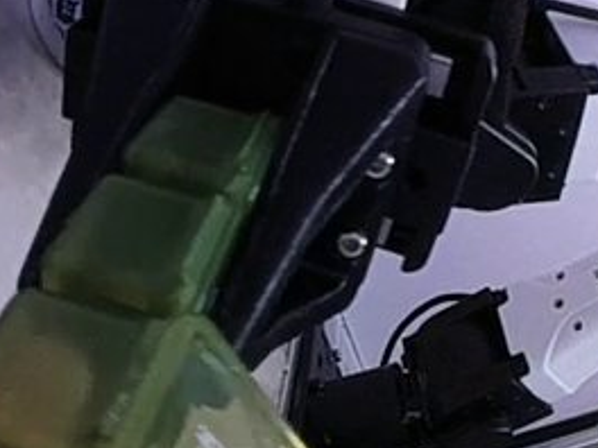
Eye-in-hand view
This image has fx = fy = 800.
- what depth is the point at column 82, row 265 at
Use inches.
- 4.4 inches
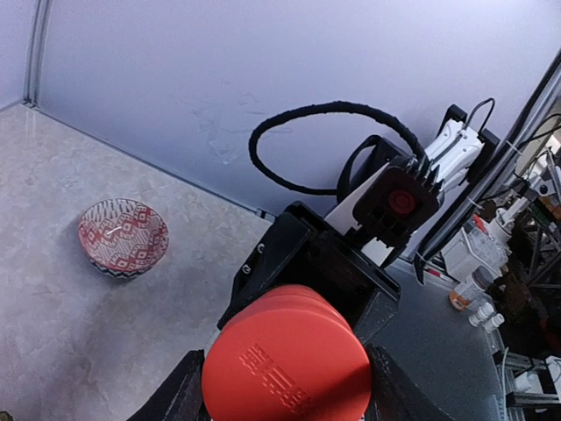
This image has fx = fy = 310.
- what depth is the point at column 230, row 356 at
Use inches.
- 3.2 inches
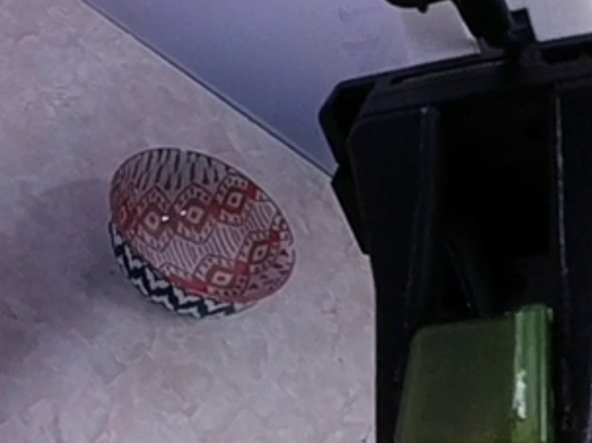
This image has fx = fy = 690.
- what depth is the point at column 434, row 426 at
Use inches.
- 4.1 inches
